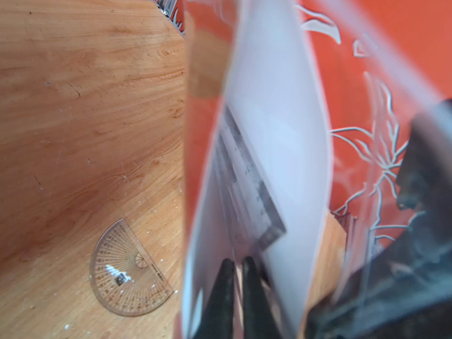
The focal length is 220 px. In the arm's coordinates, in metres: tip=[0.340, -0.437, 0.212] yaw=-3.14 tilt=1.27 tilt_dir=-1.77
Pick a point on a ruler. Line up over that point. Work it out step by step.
Ruler: at (131, 287)
Going straight down, the gripper lands at: (130, 317)
Error right in the picture ≈ -0.007 m
Error up in the picture ≈ 0.023 m
Picture right, in the arm's axes = (cos(yaw), sin(yaw)) = (cos(-3.14), sin(-3.14)) = (-1.000, -0.002)
Picture up, in the arm's axes = (-sin(yaw), cos(yaw)) = (0.002, -1.000)
Move = error right · picture right + error up · picture up = -0.007 · (-1.000, -0.002) + 0.023 · (0.002, -1.000) = (0.007, -0.023) m
Target = tip + move = (0.340, -0.437) + (0.007, -0.023) = (0.347, -0.460) m
Distance to move = √(0.007² + (-0.023)²) = 0.024 m
Lined up before the move (within 0.02 m)? 0.024 ≥ 0.02, so no
